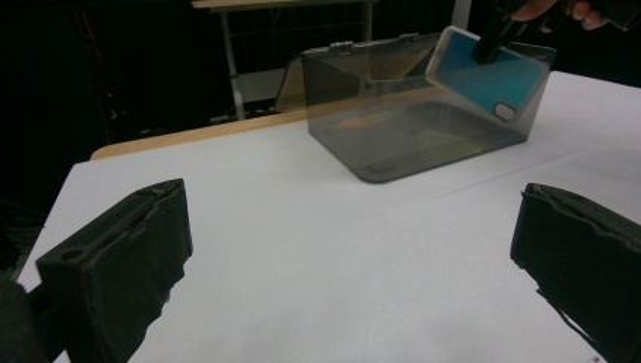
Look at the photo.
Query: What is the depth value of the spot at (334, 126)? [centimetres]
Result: approx. 34.3 centimetres
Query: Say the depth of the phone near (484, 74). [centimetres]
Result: approx. 30.2 centimetres
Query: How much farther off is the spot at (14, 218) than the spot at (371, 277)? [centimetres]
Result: approx. 105.7 centimetres
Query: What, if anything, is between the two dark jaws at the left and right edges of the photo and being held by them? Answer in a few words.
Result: Nothing at all.
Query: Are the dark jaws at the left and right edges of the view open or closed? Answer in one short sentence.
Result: The jaws are open.
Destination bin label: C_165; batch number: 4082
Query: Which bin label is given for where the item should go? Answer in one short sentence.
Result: The item should go to the bin labelled C_165.
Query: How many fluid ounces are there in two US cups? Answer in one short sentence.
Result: Two US cups equal 16 US fluid ounces.
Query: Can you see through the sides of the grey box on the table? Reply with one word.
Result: Yes
